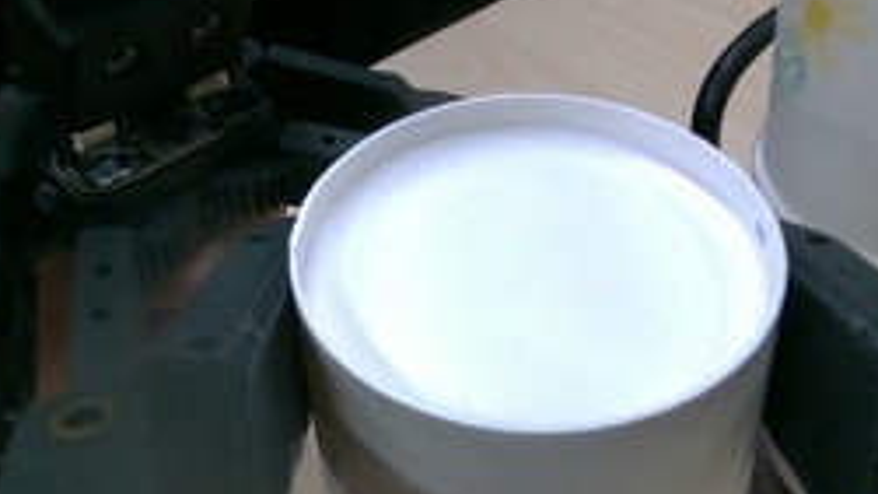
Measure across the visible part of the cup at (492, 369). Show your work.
Physical size: about 4.6 cm
Edge pixels: (309, 369), (767, 369)
Size in pixels = 767 - 309 = 458 px
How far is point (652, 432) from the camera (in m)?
0.069
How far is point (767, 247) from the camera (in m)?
0.082
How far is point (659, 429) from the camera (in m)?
0.069
